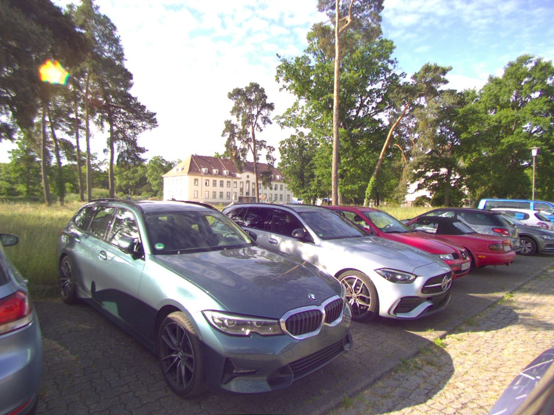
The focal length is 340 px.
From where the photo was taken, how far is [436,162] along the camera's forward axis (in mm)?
55642

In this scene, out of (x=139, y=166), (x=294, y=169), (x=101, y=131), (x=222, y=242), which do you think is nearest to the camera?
(x=222, y=242)

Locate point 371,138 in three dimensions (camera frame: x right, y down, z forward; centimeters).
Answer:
(1393, -993, 5229)

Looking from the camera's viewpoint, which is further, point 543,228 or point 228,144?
point 228,144

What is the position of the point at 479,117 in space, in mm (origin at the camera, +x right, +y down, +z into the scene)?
(29578, -12807, 52612)

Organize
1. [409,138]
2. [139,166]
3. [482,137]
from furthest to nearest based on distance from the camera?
1. [482,137]
2. [409,138]
3. [139,166]

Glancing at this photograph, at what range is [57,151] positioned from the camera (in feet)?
141

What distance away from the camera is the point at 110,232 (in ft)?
12.9

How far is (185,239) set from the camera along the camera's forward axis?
187 inches

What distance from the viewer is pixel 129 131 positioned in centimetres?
4714

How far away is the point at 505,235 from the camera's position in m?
8.16

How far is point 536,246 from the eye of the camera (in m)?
11.8

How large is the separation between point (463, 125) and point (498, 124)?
13.8 m

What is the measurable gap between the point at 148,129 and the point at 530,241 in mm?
43353

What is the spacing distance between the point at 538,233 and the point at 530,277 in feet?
15.9

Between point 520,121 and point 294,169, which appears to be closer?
point 520,121

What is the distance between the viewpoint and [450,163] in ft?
183

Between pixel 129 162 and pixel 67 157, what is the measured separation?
1139cm

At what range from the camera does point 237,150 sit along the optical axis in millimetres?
59068

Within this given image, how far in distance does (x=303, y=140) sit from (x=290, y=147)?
5693 millimetres

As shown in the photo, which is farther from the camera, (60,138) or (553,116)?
(553,116)

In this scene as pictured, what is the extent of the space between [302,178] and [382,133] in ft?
88.8

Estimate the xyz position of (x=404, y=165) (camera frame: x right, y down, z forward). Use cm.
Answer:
(1720, -546, 4790)
